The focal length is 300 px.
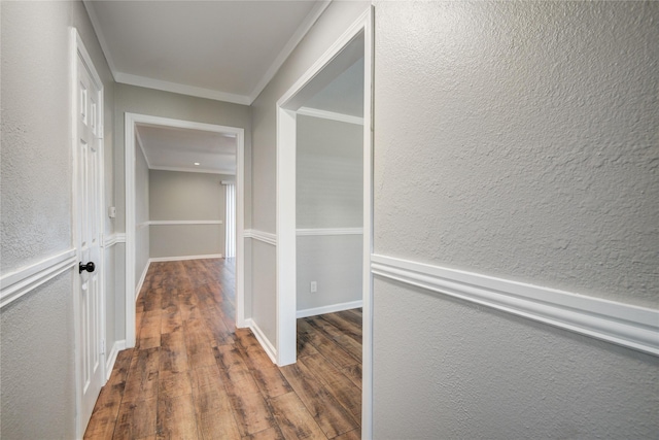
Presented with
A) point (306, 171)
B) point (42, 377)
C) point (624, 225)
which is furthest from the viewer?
point (306, 171)

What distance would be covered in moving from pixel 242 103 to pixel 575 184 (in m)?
2.87

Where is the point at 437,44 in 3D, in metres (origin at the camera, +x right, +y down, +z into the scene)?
(0.34, -0.55, 0.94)

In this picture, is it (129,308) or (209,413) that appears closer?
(209,413)

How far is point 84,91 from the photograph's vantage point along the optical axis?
1.67 metres

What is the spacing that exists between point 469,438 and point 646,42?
1.02m

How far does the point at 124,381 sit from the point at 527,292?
2.45 metres

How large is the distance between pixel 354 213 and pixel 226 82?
1.86 m

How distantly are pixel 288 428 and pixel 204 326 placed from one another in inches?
68.6

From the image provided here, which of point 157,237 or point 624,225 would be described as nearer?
point 624,225

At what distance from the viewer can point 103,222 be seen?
77.9 inches

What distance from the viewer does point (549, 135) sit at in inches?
26.0

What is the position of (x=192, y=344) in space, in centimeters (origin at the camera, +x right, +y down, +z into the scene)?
(-118, 107, 256)

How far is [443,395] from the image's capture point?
0.95 meters

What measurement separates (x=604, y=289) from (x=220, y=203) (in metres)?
7.93

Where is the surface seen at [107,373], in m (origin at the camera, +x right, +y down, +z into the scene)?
(-1.53, 1.06, 2.05)

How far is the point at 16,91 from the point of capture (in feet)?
2.79

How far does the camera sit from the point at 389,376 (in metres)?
1.18

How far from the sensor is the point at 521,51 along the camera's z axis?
71 centimetres

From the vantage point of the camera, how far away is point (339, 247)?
342cm

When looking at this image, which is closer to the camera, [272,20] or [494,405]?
[494,405]

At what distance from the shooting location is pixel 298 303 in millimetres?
3270

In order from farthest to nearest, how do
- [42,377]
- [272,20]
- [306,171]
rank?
[306,171], [272,20], [42,377]
